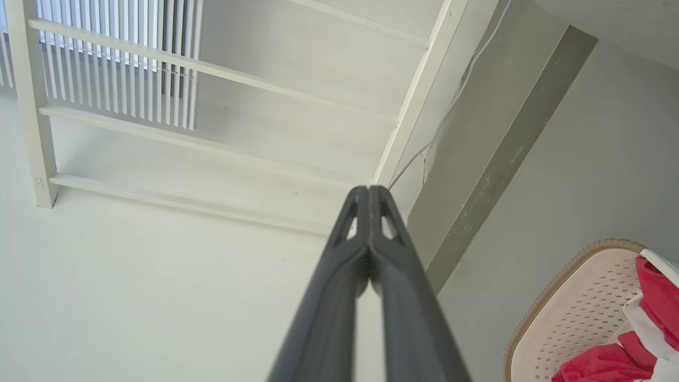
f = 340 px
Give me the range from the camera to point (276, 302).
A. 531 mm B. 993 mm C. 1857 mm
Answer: B
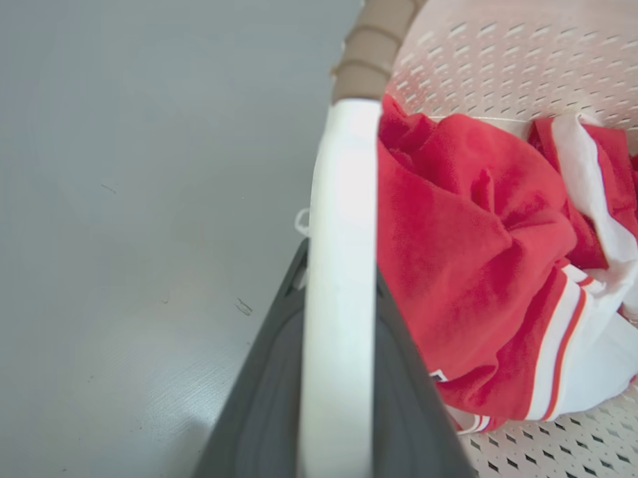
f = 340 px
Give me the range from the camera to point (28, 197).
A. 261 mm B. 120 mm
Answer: A
